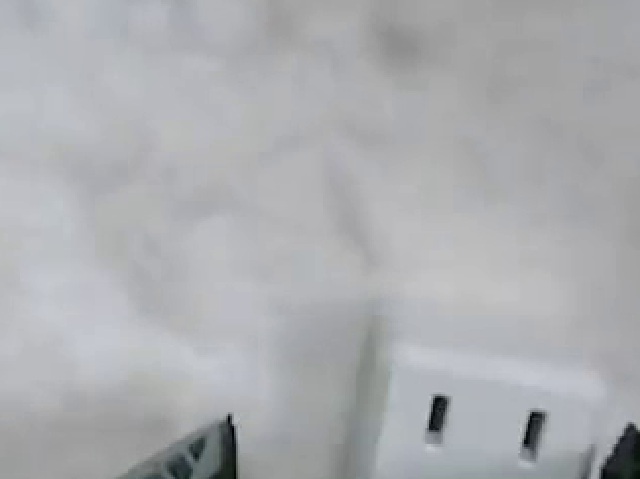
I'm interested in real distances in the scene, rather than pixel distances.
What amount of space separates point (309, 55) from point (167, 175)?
0.085ft

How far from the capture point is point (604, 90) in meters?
0.12

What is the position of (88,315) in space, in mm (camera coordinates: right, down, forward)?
(-34, 11, 135)

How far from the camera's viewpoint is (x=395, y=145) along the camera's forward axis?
12.5 cm

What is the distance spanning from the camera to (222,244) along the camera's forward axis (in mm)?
130

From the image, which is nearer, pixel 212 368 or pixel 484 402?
pixel 484 402

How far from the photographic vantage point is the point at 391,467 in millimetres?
118

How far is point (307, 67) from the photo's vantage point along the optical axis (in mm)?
124

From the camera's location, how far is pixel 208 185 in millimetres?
128

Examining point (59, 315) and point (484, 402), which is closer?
point (484, 402)

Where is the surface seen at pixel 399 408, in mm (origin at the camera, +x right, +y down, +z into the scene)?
(10, 22, 116)

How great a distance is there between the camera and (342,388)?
13.5 cm

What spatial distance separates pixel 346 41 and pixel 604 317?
0.172ft

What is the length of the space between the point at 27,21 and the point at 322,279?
0.175ft

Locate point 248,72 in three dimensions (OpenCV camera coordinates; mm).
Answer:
(-10, -22, 124)

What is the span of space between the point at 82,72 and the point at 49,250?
0.086 ft

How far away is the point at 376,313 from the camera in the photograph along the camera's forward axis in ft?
0.43

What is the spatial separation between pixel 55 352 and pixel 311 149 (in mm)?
50

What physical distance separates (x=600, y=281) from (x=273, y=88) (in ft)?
0.17

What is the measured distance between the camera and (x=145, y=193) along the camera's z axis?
0.13m
